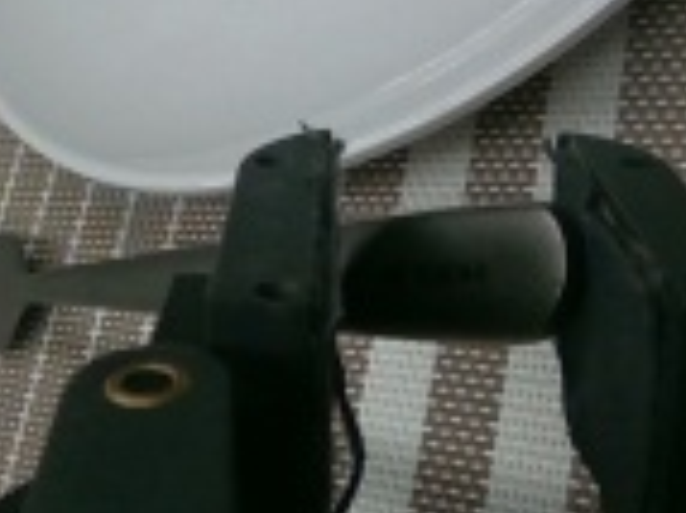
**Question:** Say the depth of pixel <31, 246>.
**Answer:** Close to 0.212 meters.

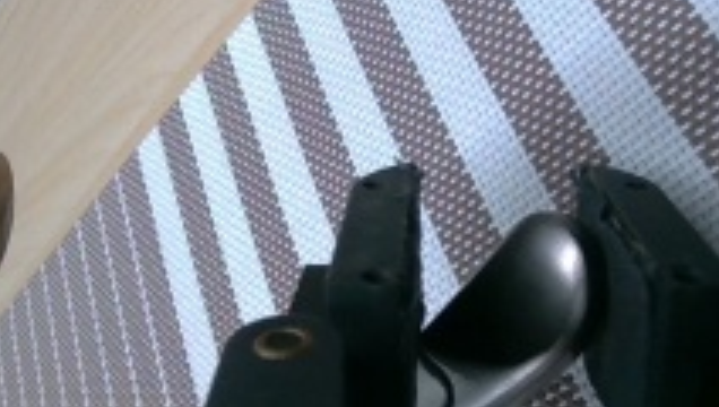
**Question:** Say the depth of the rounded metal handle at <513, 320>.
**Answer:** Close to 0.088 meters.

